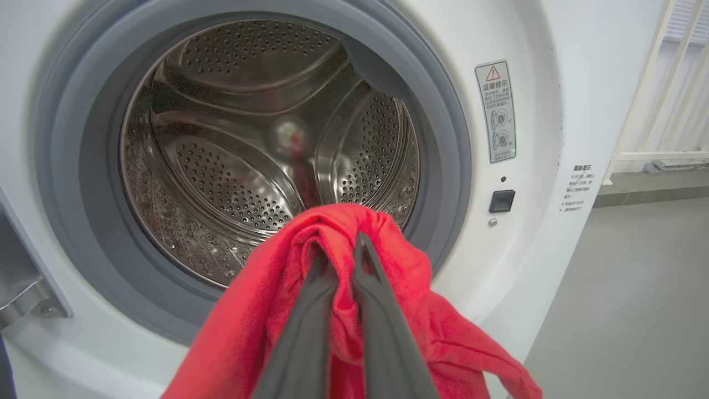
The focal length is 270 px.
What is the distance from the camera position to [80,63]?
14.9cm

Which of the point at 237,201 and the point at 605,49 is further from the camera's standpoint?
the point at 237,201

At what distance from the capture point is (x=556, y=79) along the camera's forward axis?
7.64 inches

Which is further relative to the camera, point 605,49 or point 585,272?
point 585,272

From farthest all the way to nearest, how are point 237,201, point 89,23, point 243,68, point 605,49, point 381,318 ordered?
point 237,201 → point 243,68 → point 605,49 → point 89,23 → point 381,318

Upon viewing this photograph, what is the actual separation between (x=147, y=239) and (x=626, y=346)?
3.294 ft

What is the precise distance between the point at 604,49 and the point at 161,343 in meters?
0.450

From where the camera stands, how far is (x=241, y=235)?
2.009 ft

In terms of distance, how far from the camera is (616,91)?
0.206m

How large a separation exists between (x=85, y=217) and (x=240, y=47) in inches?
15.72

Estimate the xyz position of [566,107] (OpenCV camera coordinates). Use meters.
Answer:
(0.165, -0.083, 0.204)

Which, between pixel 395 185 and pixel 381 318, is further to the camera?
pixel 395 185

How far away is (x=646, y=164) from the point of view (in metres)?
1.476

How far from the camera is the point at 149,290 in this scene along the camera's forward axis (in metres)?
0.239

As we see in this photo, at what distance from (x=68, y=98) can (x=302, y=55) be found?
389 millimetres

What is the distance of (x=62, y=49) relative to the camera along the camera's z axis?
14.4 centimetres

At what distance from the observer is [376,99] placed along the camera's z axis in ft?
1.665

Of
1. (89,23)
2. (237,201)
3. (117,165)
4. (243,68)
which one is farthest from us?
(237,201)

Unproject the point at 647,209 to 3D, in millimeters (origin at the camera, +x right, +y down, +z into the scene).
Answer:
(1483, -22, 1295)

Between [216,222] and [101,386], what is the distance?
0.387 m

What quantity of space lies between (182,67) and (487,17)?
490mm

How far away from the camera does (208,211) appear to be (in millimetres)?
586

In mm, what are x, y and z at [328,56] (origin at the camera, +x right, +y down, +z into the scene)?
(-47, -280, 474)
